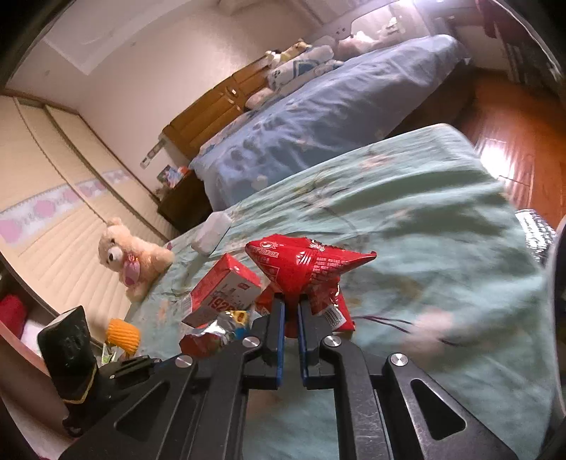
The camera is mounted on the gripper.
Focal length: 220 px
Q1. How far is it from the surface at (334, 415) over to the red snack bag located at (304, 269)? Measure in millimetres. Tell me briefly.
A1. 97 mm

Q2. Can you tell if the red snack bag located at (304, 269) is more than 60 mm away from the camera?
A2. yes

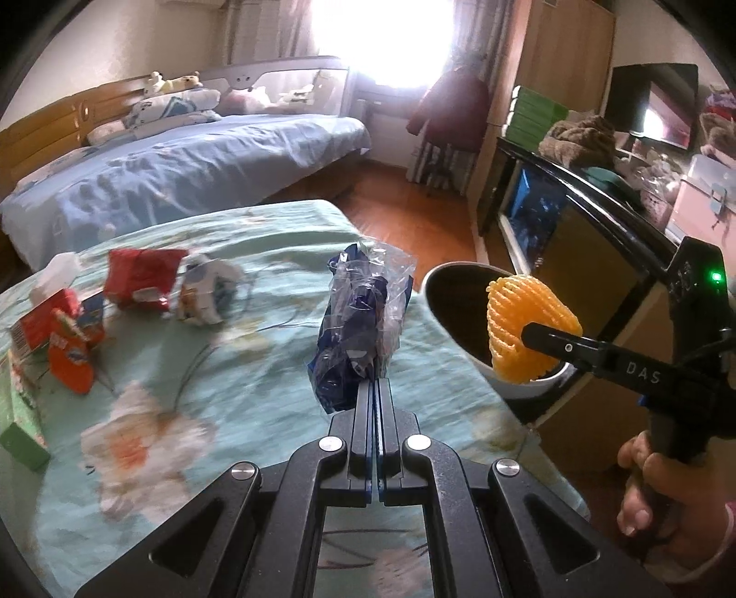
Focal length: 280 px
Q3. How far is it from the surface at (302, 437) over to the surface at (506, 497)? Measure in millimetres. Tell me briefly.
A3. 126 mm

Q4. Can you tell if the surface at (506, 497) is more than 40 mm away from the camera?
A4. yes

